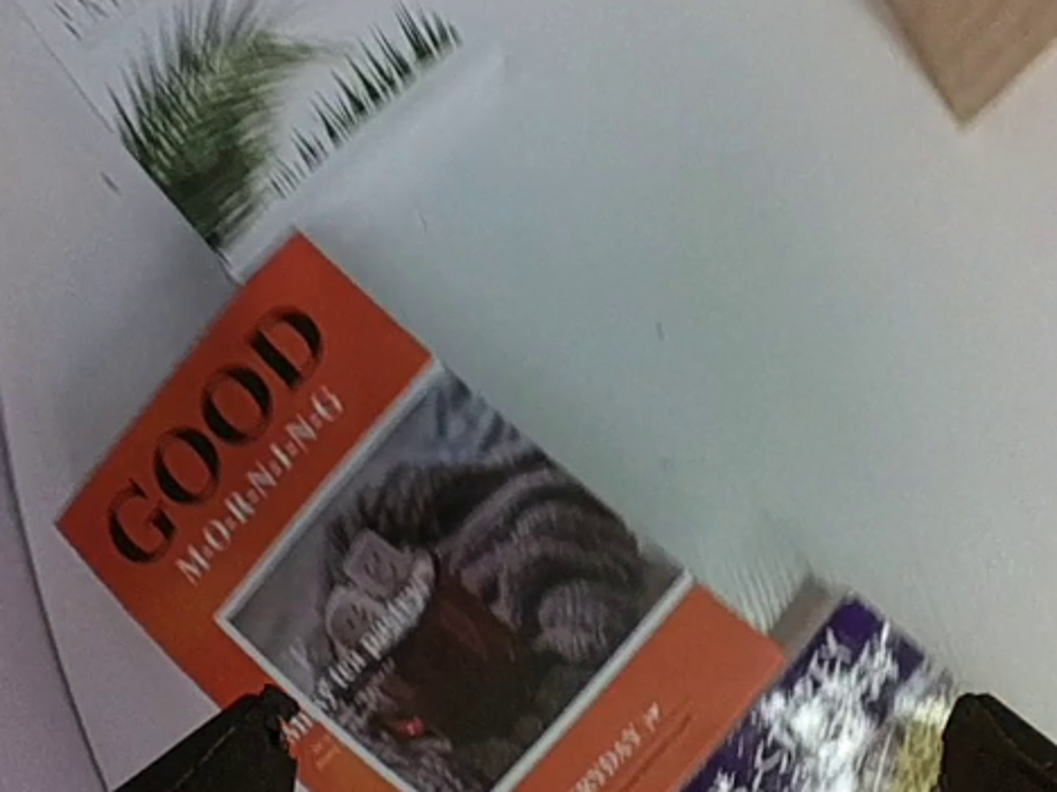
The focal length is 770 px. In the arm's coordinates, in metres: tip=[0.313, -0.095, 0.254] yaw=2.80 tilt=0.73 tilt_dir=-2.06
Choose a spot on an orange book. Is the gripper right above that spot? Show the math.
Orange book: pixel (319, 520)
Where the gripper would land: (555, 633)
Gap right in the picture ≈ -0.095 m
Gap up in the picture ≈ 0.041 m
Picture right, in the arm's axes = (cos(yaw), sin(yaw)) = (cos(2.80), sin(2.80)) = (-0.942, 0.335)
Picture up, in the arm's axes = (-sin(yaw), cos(yaw)) = (-0.335, -0.942)
Move = gap right × picture right + gap up × picture up = -0.095 × (-0.942, 0.335) + 0.041 × (-0.335, -0.942) = (0.076, -0.070) m
Target = tip + move = (0.313, -0.095) + (0.076, -0.070) = (0.389, -0.165) m
Length of the move = √(0.076² + (-0.070)²) = 0.103 m
Lined up (within 0.02 m)? 0.103 ≥ 0.02, so no
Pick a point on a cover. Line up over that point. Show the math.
Cover: pixel (233, 16)
Where the gripper would land: (555, 633)
Gap right in the picture ≈ -0.174 m
Gap up in the picture ≈ 0.282 m
Picture right, in the arm's axes = (cos(yaw), sin(yaw)) = (cos(2.80), sin(2.80)) = (-0.942, 0.335)
Picture up, in the arm's axes = (-sin(yaw), cos(yaw)) = (-0.335, -0.942)
Move = gap right × picture right + gap up × picture up = -0.174 × (-0.942, 0.335) + 0.282 × (-0.335, -0.942) = (0.069, -0.324) m
Target = tip + move = (0.313, -0.095) + (0.069, -0.324) = (0.382, -0.419) m
Length of the move = √(0.069² + (-0.324)²) = 0.331 m
Lined up to begin with (within 0.02 m)? 0.331 ≥ 0.02, so no
